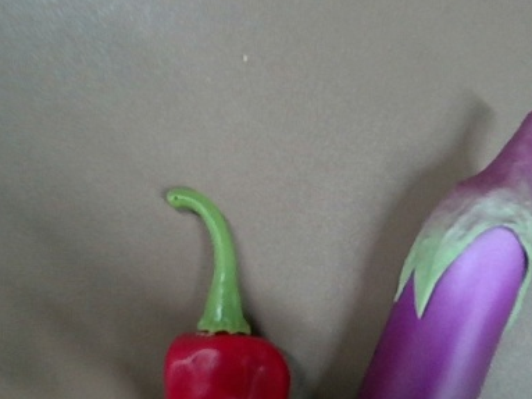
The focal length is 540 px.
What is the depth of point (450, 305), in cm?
15.3
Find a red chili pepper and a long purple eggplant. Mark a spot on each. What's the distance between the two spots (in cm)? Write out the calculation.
Red chili pepper: at (225, 376), depth ≈ 15.1 cm
Long purple eggplant: at (468, 264), depth ≈ 15.2 cm
Offset across the image ≈ 7.5 cm
Depth offset = 15.2 − 15.1 = 0.1 cm
Straight-line distance = √(offset across the image² + depth offset²) = √(7.5² + 0.1²) = 7.5 cm
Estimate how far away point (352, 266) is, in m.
0.19
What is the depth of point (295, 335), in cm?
18.9
